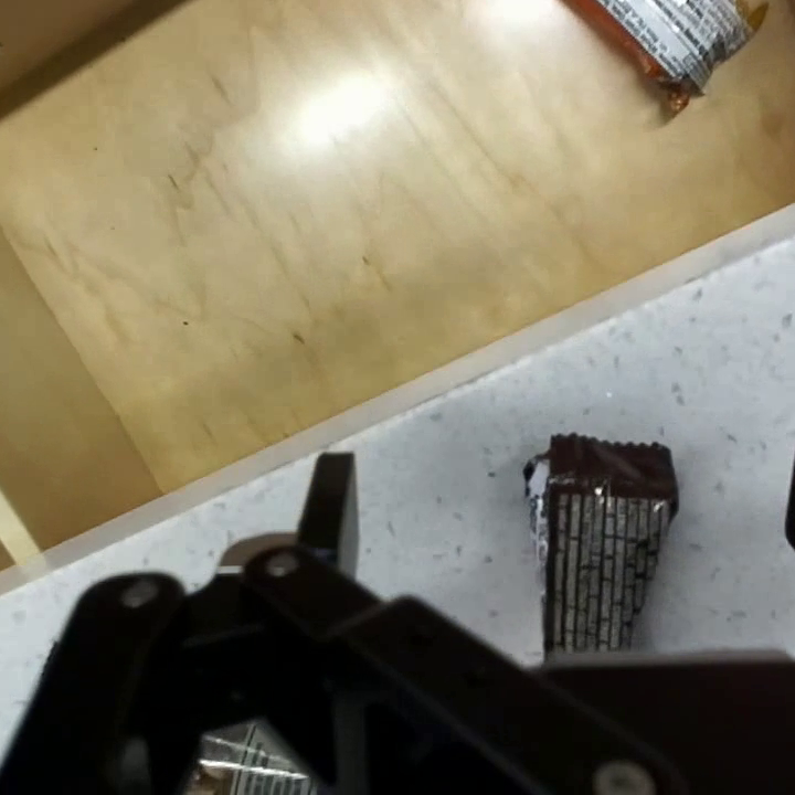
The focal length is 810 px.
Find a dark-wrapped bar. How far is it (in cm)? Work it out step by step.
Pixel: (606, 552)
Edges: (536, 548), (665, 534)
Apparent size = √((665 − 536)² + (548 − 534)²) = 130 px
Physical size ≈ 2.9 cm
Distance = focal length × physical size ÷ apparent size = 810 × 2.9 ÷ 130 = 18.1 cm
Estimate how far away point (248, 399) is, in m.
0.38
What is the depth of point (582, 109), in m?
0.33
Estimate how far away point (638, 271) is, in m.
0.34
